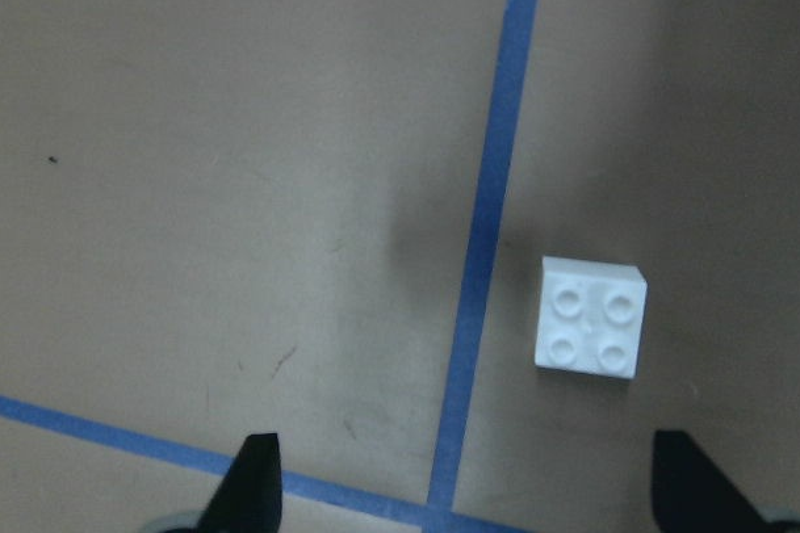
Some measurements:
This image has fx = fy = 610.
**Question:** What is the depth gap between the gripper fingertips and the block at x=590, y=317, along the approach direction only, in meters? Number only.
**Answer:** 0.04

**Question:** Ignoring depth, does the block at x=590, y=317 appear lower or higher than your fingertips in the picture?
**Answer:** Higher.

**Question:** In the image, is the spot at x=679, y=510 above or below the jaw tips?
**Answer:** Below.

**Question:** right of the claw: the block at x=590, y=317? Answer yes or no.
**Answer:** Yes.

